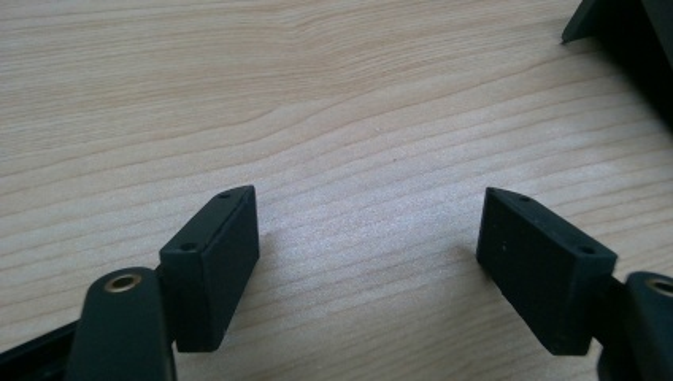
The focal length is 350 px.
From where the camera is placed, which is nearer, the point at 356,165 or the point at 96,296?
the point at 96,296

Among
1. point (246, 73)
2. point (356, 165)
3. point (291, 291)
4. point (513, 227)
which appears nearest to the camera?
point (513, 227)

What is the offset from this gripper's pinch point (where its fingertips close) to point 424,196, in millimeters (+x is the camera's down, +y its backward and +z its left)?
(-6, -4, -20)

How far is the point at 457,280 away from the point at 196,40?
0.145m

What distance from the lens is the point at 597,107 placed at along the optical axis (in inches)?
5.33

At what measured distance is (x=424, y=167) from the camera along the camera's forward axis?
4.83 inches

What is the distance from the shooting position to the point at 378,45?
0.501ft

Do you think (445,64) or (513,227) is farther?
(445,64)

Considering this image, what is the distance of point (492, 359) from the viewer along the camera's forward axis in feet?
0.308

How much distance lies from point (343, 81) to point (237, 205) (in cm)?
8.3

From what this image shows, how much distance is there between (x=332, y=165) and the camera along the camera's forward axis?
12.3 centimetres

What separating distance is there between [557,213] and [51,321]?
159 mm

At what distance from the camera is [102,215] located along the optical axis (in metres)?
0.112

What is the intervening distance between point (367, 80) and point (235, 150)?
61mm

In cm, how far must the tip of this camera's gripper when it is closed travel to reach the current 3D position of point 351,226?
0.6

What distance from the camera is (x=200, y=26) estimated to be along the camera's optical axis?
15.8cm

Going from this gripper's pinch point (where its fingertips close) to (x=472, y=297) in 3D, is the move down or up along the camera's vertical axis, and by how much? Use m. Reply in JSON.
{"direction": "down", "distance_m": 0.024}

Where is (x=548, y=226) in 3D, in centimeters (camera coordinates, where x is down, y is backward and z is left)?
(0.7, -7.1, -4.4)

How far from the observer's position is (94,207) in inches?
4.45

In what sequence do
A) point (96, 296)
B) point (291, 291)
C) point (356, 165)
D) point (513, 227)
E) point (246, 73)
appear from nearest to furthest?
point (96, 296), point (513, 227), point (291, 291), point (356, 165), point (246, 73)

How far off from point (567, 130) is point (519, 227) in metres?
0.078

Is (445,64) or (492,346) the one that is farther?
(445,64)

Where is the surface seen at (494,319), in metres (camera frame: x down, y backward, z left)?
(0.037, -0.099, -0.045)

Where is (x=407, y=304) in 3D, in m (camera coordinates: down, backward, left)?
(0.033, -0.101, -0.021)

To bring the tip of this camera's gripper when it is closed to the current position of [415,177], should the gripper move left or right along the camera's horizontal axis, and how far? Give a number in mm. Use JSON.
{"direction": "right", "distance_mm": 18}

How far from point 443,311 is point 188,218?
0.277ft

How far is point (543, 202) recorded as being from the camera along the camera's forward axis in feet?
0.381
